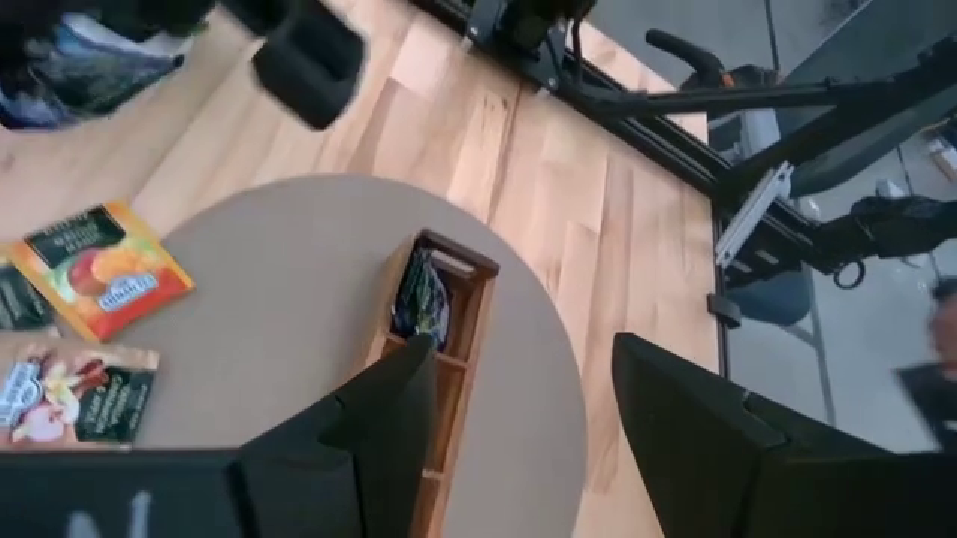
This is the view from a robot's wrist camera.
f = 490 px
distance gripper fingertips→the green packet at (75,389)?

0.293 m.

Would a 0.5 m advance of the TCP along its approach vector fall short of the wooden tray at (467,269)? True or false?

False.

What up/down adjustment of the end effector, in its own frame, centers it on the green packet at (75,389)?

0.099 m down.

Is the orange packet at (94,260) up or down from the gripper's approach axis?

Down.

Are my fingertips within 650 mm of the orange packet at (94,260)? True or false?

True.

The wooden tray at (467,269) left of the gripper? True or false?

True.

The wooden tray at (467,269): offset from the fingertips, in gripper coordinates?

0.023 m left, 0.074 m down, 0.269 m forward.

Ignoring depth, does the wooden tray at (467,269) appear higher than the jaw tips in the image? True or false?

True.

